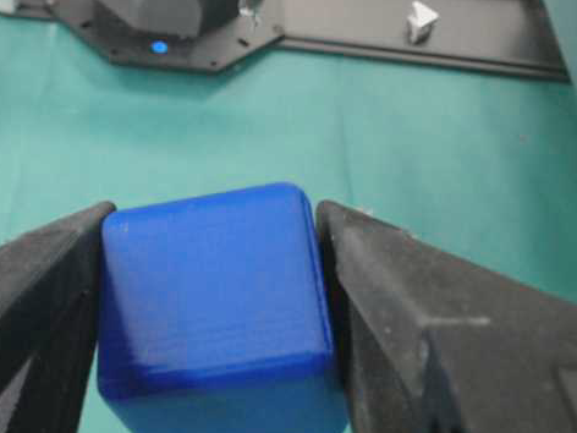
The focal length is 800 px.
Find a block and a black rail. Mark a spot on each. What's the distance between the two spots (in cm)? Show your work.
Block: at (215, 308), depth ≈ 12.4 cm
Black rail: at (422, 45), depth ≈ 66.9 cm
Difference in the image plane ≈ 21.8 cm
Depth difference = 66.9 - 12.4 = 54.5 cm
Straight-line distance = sqrt(difference in the image plane^2 + depth difference^2) = sqrt(21.8^2 + 54.5^2) = 58.7 cm
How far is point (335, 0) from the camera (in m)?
0.69
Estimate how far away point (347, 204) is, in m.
0.56
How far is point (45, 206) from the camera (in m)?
0.52
